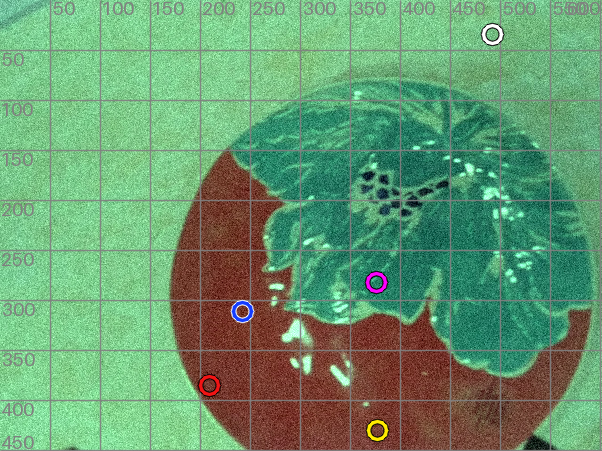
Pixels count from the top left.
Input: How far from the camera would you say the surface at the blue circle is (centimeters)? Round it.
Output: Estimated at 25 centimeters.
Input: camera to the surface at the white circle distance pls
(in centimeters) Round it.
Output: That's 27 centimeters.
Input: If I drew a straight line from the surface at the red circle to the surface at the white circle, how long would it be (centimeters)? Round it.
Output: roughly 26 centimeters
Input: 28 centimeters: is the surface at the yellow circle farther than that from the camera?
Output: no
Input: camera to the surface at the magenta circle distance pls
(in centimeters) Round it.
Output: Estimated at 24 centimeters.
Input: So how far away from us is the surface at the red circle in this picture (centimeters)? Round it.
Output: It's 23 centimeters away.
